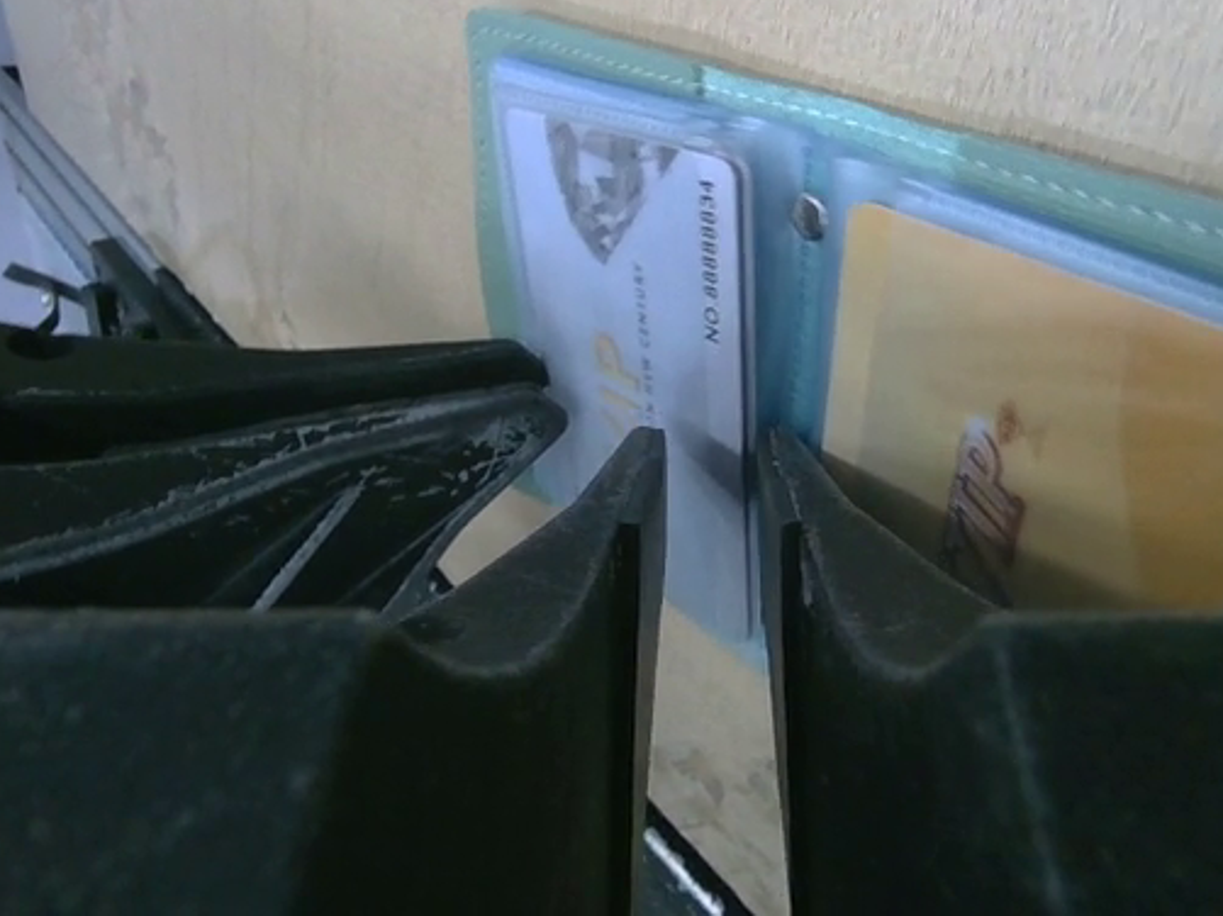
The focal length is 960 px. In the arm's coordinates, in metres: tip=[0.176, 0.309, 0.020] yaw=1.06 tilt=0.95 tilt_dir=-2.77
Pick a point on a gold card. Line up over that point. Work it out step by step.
Gold card: at (1078, 442)
Where the gripper would land: (741, 432)
Error right in the picture: about 0.054 m
Error up in the picture: about 0.016 m
Picture right, in the arm's axes = (cos(yaw), sin(yaw)) = (cos(1.06), sin(1.06)) = (0.489, 0.872)
Picture up, in the arm's axes = (-sin(yaw), cos(yaw)) = (-0.872, 0.489)
Move = error right * picture right + error up * picture up = 0.054 * (0.489, 0.872) + 0.016 * (-0.872, 0.489) = (0.012, 0.055) m
New position = tip + move = (0.176, 0.309) + (0.012, 0.055) = (0.188, 0.364) m
Distance to move = sqrt(0.012^2 + 0.055^2) = 0.056 m
Lined up before the move (within 0.02 m)? 0.056 >= 0.02, so no
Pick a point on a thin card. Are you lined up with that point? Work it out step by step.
Thin card: at (629, 220)
Where the gripper would land: (741, 432)
Error right in the picture: about -0.020 m
Error up in the picture: about 0.032 m
Picture right, in the arm's axes = (cos(yaw), sin(yaw)) = (cos(1.06), sin(1.06)) = (0.489, 0.872)
Picture up, in the arm's axes = (-sin(yaw), cos(yaw)) = (-0.872, 0.489)
Move = error right * picture right + error up * picture up = -0.020 * (0.489, 0.872) + 0.032 * (-0.872, 0.489) = (-0.038, -0.002) m
New position = tip + move = (0.176, 0.309) + (-0.038, -0.002) = (0.138, 0.307) m
Distance to move = sqrt((-0.038)^2 + (-0.002)^2) = 0.038 m
Lined up (within 0.02 m)? 0.038 >= 0.02, so no
